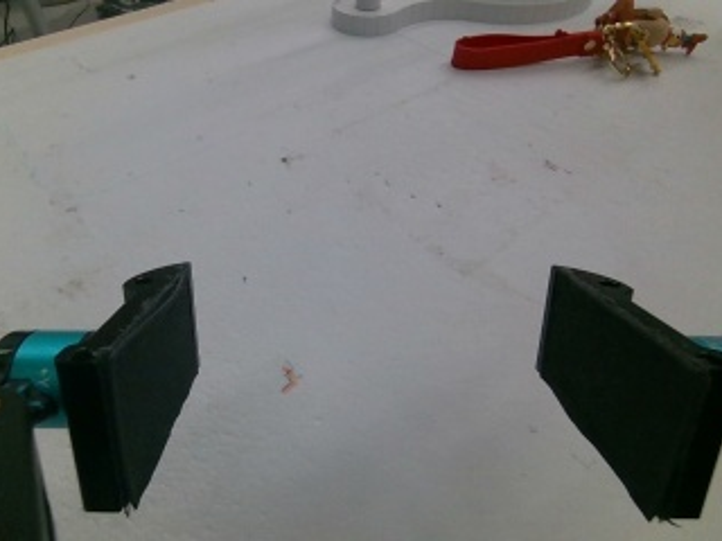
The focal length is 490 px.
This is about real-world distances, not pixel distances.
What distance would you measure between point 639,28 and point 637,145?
0.114 m

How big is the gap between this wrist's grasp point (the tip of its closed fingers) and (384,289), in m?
0.102

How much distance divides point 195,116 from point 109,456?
0.291 metres

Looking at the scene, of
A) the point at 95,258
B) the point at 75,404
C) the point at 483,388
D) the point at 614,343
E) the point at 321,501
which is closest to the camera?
the point at 75,404

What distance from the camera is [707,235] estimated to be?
0.251m

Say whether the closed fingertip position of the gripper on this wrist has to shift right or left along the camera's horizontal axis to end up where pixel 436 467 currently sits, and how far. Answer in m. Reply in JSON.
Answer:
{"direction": "right", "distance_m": 0.024}

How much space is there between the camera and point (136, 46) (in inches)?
15.48

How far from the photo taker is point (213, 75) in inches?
14.20

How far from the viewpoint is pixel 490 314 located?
0.208 metres

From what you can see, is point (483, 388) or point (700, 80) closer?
point (483, 388)

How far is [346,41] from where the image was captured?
413mm

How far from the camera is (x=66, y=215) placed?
0.240 m

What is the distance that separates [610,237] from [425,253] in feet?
0.302

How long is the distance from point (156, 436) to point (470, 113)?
303 mm

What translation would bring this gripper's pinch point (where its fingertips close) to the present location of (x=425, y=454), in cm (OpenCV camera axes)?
(2.1, 5.3, 5.0)

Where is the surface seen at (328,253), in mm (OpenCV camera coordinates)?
(-16, -8, 230)

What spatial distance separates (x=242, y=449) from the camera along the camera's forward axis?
16.0cm

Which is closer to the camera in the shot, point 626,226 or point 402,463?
point 402,463

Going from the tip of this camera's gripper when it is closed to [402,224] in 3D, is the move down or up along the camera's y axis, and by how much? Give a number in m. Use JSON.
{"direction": "up", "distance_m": 0.031}

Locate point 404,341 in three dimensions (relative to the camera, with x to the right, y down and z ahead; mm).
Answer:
(17, 28, 196)

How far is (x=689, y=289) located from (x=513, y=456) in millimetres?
122

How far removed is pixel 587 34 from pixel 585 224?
0.195 metres

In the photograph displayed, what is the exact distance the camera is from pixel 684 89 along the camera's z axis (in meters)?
0.367

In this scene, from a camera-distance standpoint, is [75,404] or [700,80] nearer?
[75,404]

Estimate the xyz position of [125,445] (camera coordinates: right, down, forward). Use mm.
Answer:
(-34, 25, 68)

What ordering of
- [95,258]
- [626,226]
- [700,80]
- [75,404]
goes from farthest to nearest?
[700,80] > [626,226] > [95,258] > [75,404]

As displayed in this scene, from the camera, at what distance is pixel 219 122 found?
0.311 meters
